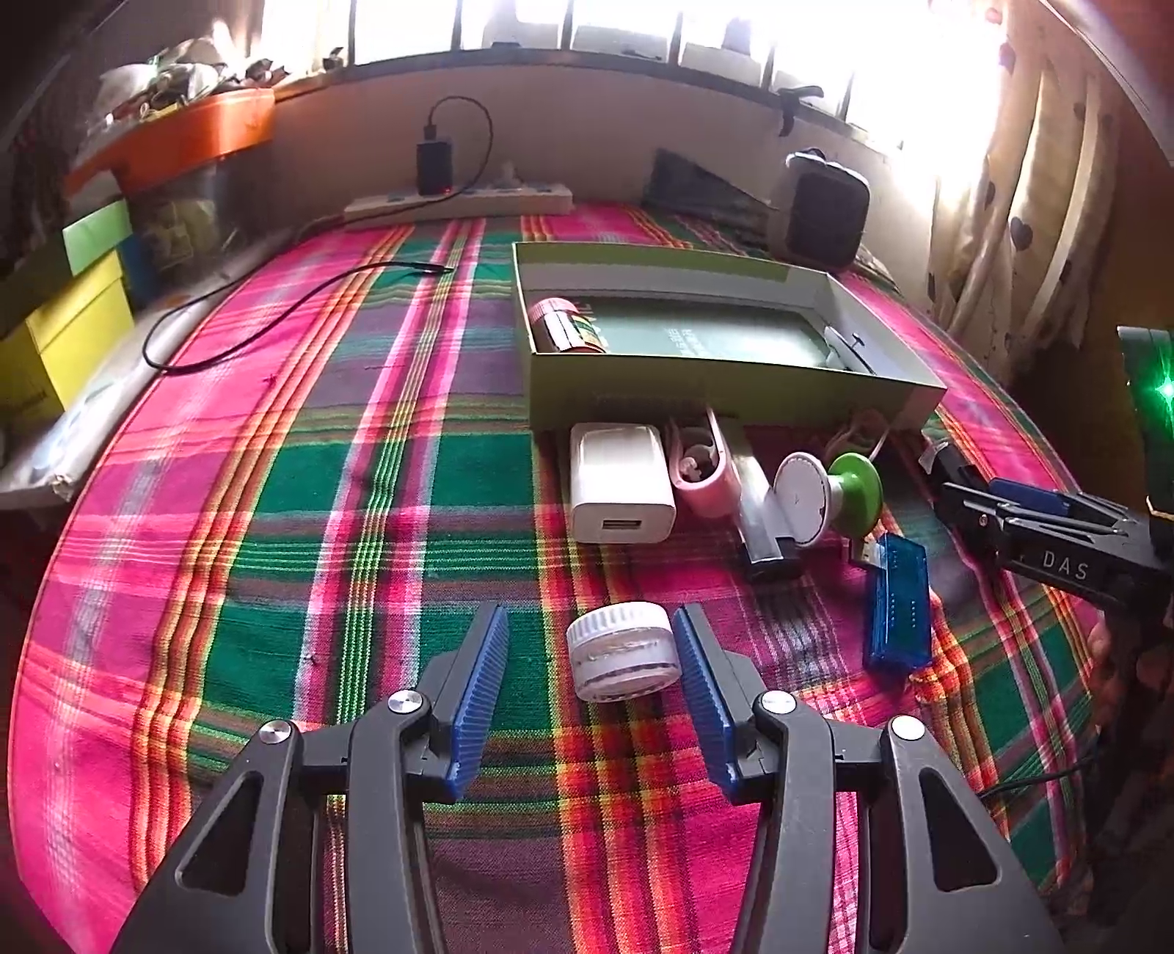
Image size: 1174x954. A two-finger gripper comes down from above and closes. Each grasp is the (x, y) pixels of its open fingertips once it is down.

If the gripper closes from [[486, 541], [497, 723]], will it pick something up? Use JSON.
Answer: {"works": false, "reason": "misses"}

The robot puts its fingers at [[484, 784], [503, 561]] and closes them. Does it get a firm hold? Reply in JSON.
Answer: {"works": false, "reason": "misses"}

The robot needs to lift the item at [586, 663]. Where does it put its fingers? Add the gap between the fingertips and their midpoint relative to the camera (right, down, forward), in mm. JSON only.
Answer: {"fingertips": [[608, 599], [631, 740]], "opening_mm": 42, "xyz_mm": [9, 45, 116]}

